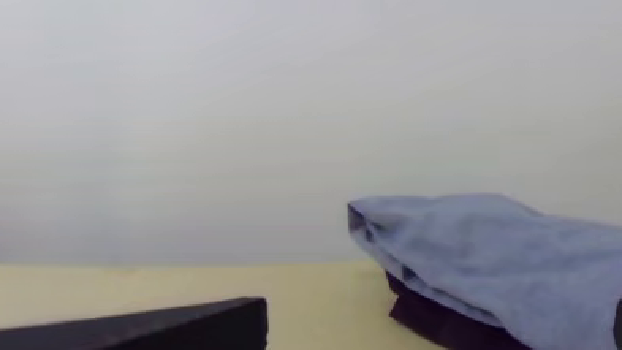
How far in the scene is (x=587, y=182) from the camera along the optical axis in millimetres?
594

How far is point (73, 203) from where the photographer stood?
2.395 feet

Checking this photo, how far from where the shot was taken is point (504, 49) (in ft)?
1.918

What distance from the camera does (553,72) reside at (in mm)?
578

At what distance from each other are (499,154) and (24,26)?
682 mm

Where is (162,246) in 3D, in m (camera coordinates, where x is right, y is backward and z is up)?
(-0.203, -0.711, -0.093)

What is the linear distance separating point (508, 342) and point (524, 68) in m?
0.381

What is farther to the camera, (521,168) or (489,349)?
(521,168)

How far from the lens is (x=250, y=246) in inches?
27.01

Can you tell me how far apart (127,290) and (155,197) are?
17.1cm

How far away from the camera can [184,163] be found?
684 mm

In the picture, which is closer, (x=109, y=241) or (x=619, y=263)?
(x=619, y=263)

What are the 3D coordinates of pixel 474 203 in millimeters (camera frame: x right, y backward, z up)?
(138, -446, -24)

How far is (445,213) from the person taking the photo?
0.414 m

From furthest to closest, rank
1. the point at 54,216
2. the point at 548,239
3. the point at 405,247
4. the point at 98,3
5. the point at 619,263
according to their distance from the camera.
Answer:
the point at 54,216
the point at 98,3
the point at 405,247
the point at 548,239
the point at 619,263

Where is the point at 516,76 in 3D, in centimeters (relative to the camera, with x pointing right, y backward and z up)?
(23.4, -58.8, 11.5)

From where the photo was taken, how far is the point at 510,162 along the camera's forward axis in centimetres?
60.8

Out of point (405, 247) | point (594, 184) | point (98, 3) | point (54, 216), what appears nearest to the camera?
point (405, 247)

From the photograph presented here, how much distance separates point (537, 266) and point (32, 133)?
698 mm

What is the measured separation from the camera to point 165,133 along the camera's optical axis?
0.683 metres

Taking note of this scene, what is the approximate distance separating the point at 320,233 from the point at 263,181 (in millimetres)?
94

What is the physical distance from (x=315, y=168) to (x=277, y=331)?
10.18 inches

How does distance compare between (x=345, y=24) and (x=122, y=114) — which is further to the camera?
(x=122, y=114)
